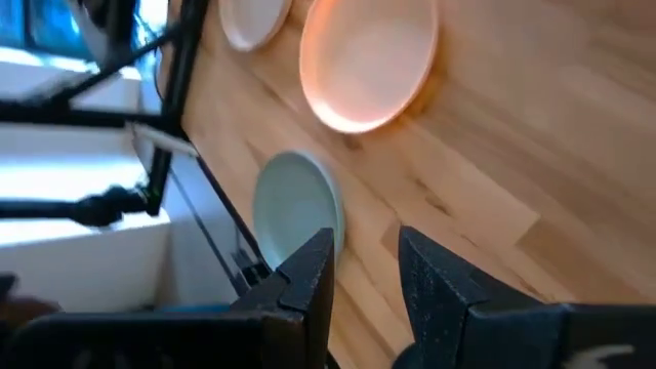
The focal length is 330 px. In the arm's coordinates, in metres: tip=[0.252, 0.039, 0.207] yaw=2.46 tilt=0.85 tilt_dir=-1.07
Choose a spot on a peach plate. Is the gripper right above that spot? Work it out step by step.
Peach plate: pixel (368, 55)
Where the gripper would land: (552, 195)
Gap right in the picture ≈ -0.180 m
Gap up in the picture ≈ 0.145 m
Picture right, in the arm's axes = (cos(yaw), sin(yaw)) = (cos(2.46), sin(2.46)) = (-0.777, 0.630)
Picture up, in the arm's axes = (-sin(yaw), cos(yaw)) = (-0.630, -0.777)
Move = gap right × picture right + gap up × picture up = -0.180 × (-0.777, 0.630) + 0.145 × (-0.630, -0.777) = (0.049, -0.226) m
New position = tip + move = (0.252, 0.039) + (0.049, -0.226) = (0.301, -0.187) m
Length of the move = √(0.049² + (-0.226)²) = 0.231 m
Lined up (within 0.02 m)? 0.231 ≥ 0.02, so no
